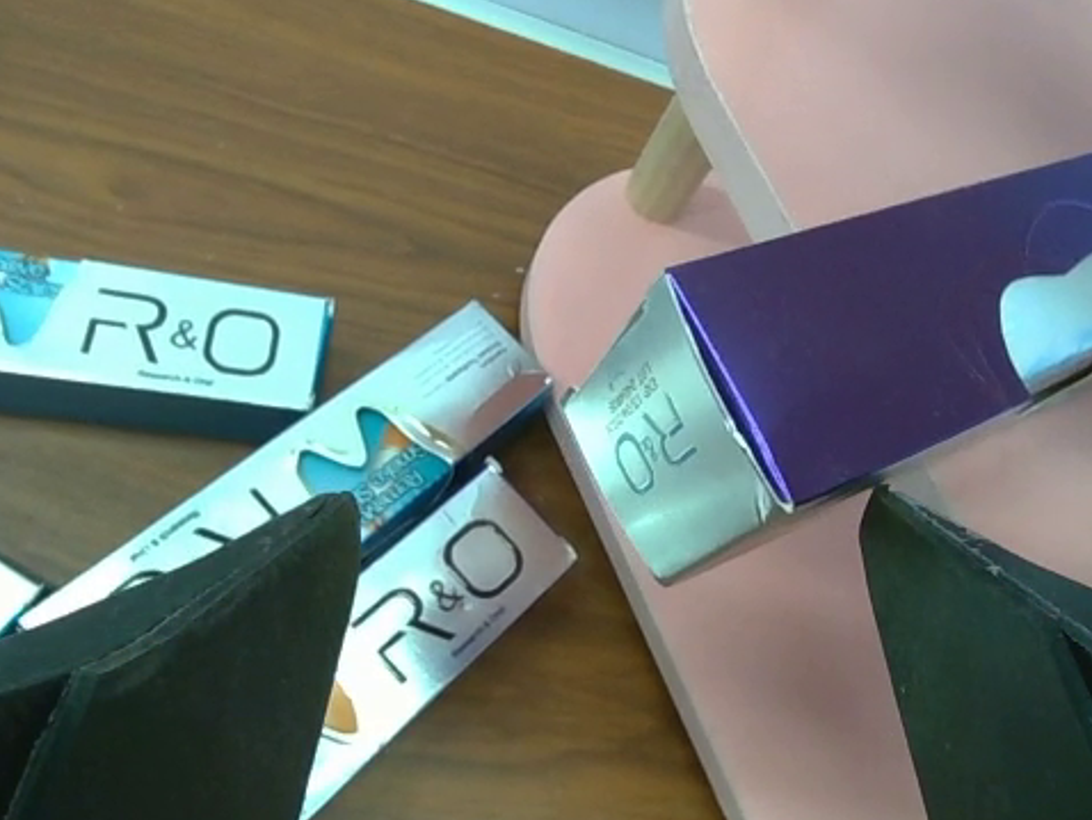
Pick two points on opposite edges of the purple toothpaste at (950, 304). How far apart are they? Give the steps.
True span ≈ 4.0 cm
Endpoints: (902, 205), (1005, 414)
Span in the image = √((1005 - 902)² + (414 - 205)²) = 233 px
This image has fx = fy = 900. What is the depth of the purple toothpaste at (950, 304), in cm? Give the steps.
Distance from the camera = focal length · true span / span in the image = 900 · 4.0 / 233 = 15.5 cm
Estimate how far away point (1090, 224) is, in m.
0.171
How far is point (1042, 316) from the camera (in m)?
0.155
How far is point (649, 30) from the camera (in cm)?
49.8
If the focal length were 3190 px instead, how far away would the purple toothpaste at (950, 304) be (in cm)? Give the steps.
Distance from the camera = focal length · true span / span in the image = 3190 · 4.0 / 233 = 54.8 cm
